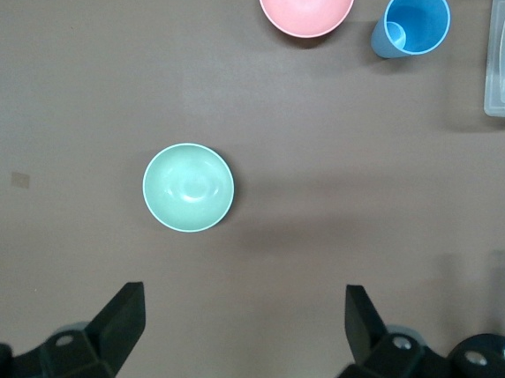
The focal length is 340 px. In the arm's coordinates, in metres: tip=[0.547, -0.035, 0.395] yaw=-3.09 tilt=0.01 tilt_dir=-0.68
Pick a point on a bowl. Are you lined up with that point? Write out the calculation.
Bowl: at (189, 188)
Going straight down, the gripper lands at: (263, 177)
Error right in the picture ≈ -0.119 m
Error up in the picture ≈ -0.014 m
Picture right, in the arm's axes = (cos(yaw), sin(yaw)) = (cos(-3.09), sin(-3.09)) = (-0.999, -0.052)
Picture up, in the arm's axes = (-sin(yaw), cos(yaw)) = (0.052, -0.999)
Move = error right · picture right + error up · picture up = -0.119 · (-0.999, -0.052) + (-0.014) · (0.052, -0.999) = (0.118, 0.020) m
Goal = tip + move = (0.547, -0.035) + (0.118, 0.020) = (0.665, -0.015) m
Length of the move = √(0.118² + 0.020²) = 0.120 m
Lined up (within 0.02 m)? 0.120 ≥ 0.02, so no
